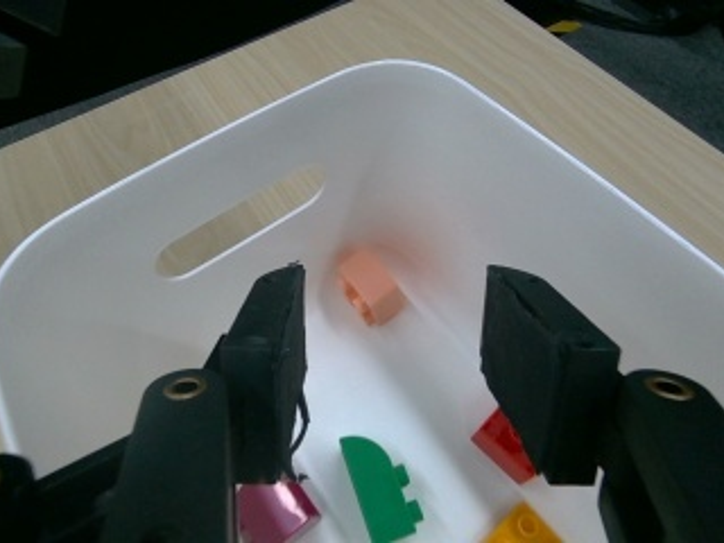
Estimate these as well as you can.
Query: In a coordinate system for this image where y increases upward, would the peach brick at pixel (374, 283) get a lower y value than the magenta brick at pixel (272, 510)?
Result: No.
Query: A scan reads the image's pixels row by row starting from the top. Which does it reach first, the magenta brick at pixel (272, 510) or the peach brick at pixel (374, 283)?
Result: The peach brick.
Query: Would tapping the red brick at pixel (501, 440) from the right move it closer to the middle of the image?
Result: Yes.
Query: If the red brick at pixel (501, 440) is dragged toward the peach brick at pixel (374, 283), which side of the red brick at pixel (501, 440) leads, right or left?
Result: Left.
